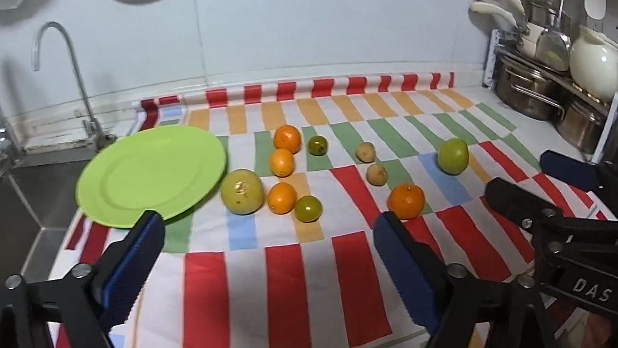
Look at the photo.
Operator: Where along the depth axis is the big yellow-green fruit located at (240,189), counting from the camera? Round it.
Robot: 28 centimetres.
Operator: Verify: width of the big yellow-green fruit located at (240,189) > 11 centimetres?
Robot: No.
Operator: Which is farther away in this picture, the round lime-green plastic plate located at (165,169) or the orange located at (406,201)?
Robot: The round lime-green plastic plate.
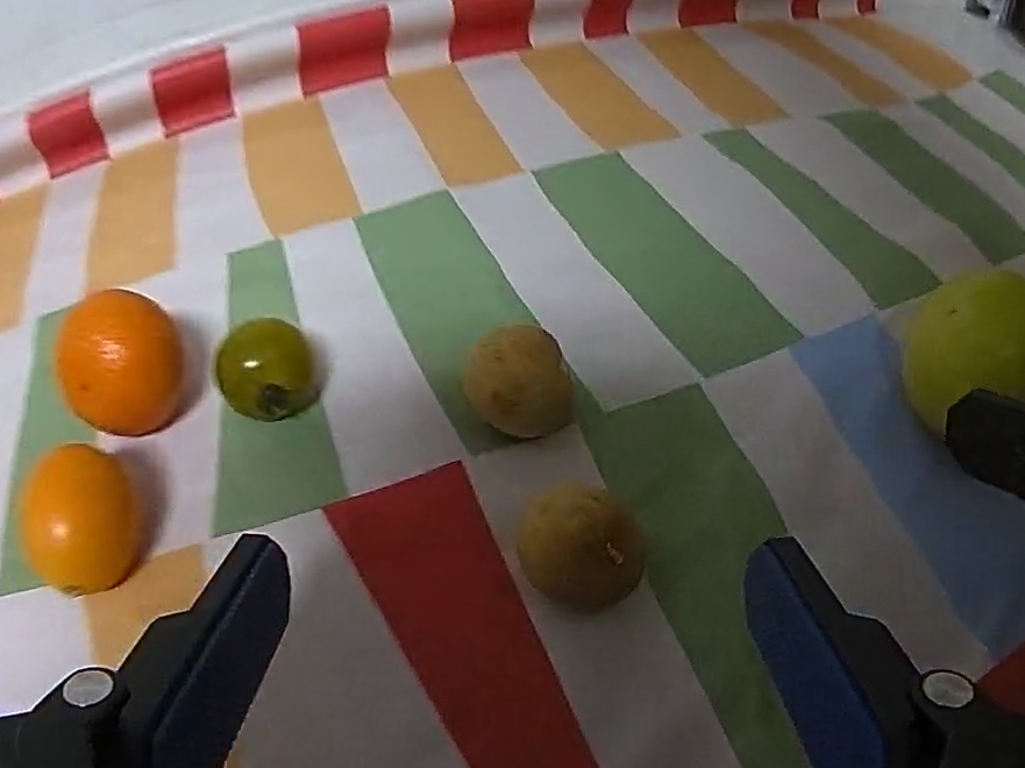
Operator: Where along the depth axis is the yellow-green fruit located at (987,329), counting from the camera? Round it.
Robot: 15 centimetres.
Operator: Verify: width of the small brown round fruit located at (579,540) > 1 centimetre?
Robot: Yes.
